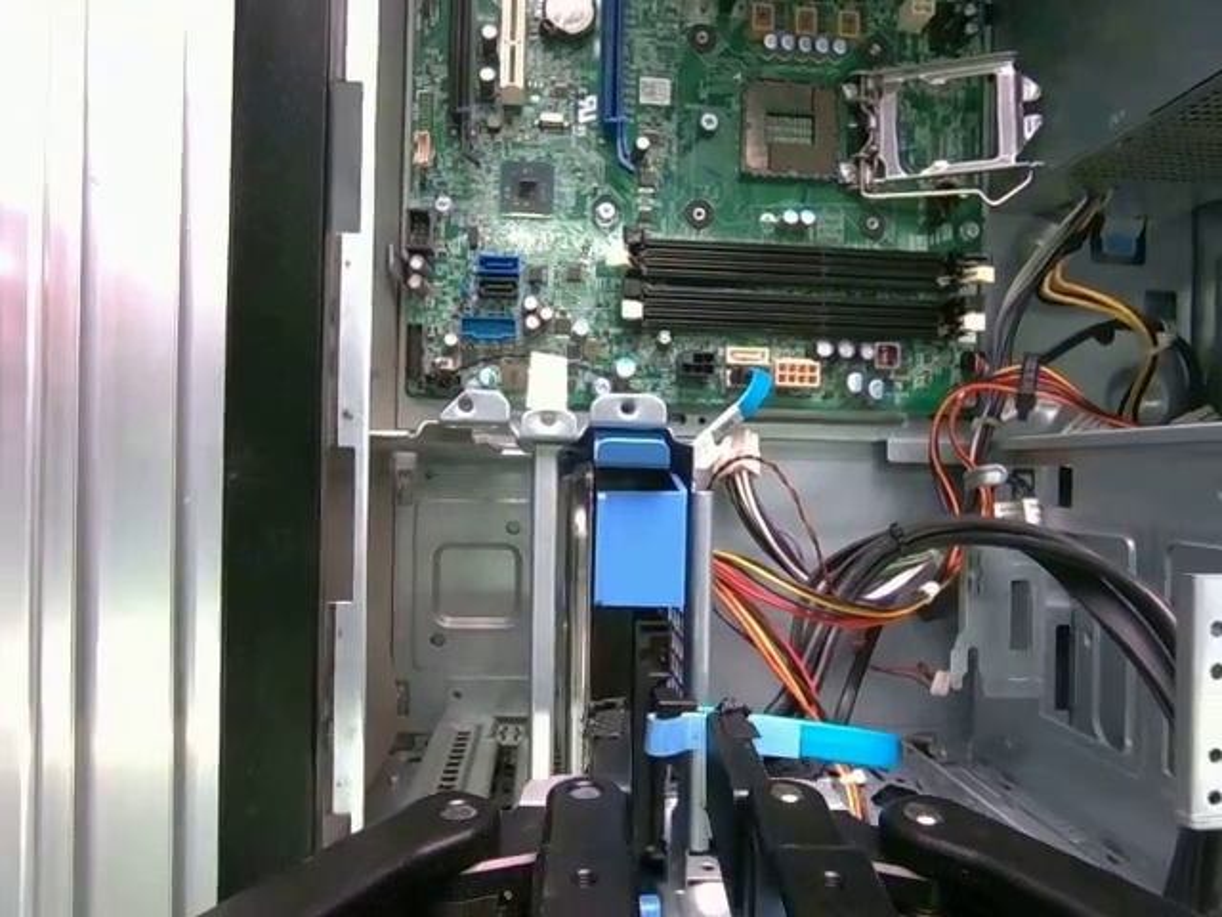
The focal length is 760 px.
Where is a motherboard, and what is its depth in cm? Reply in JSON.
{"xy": [638, 209], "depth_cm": 31.3}
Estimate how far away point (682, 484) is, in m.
0.18
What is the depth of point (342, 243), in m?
0.16
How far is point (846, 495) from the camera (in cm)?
33.2
